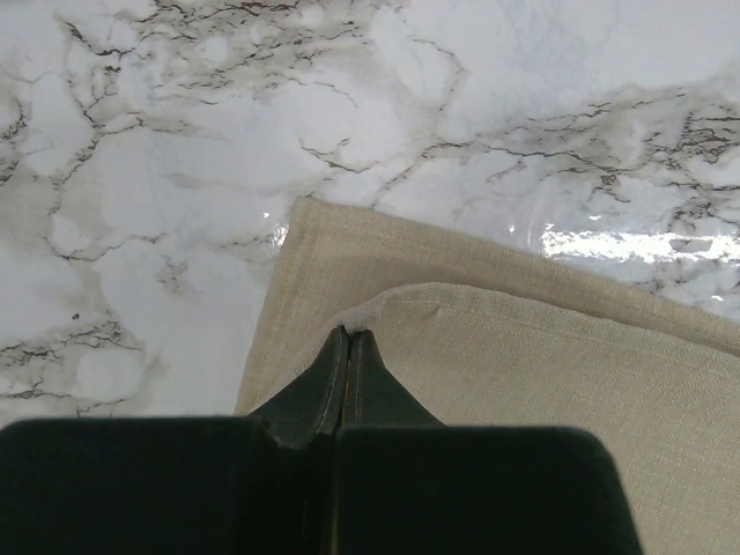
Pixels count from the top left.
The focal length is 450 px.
From where the picture was taken, point (44, 64) is about 19 cm away.
Point (134, 101) appears at a camera distance of 19 cm.
Seen from the camera, point (305, 264) lies at a depth of 19 cm.
The depth of point (666, 306) is 18 cm.
Looking through the camera, point (700, 503) is about 19 cm away.
